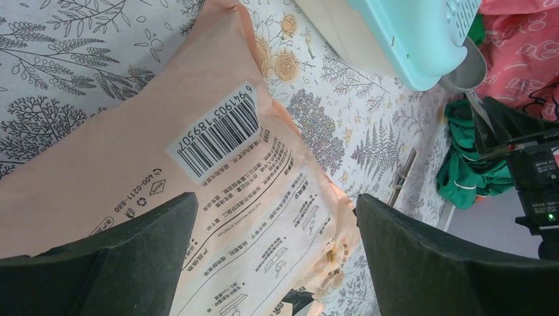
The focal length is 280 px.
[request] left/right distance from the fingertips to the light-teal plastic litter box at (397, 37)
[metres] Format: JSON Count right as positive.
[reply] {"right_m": 0.098}
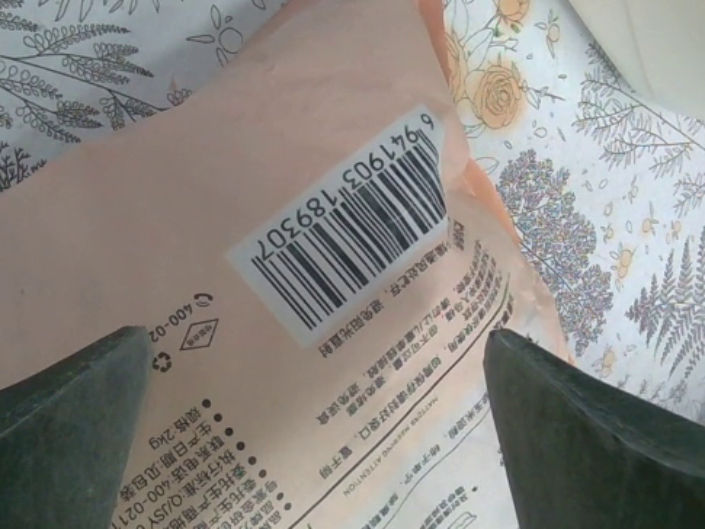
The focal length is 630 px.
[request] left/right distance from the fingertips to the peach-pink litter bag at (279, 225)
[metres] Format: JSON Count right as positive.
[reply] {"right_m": -0.011}
